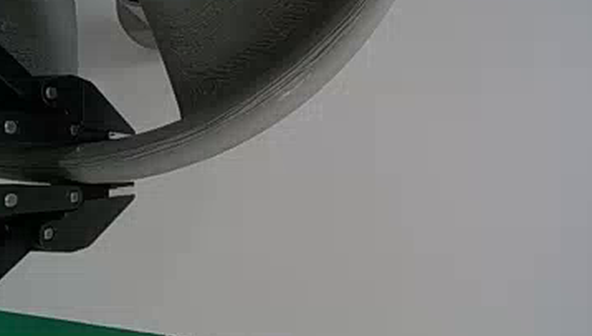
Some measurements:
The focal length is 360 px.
What depth does the camera see the spot at [448, 7] at, in m?
0.343 m
Out of the spot at [511, 161] and the spot at [205, 20], which one is the farther away?
the spot at [511, 161]
In this picture, how far from the camera is the spot at [391, 171], in m?
0.346 m
Estimate depth: the spot at [574, 216]. Give it in m.
0.353 m
Could you estimate how far the spot at [387, 163] is from the camera, in m?
0.346 m
How distant is the spot at [205, 20] from the spot at [391, 171], in m?
0.254 m
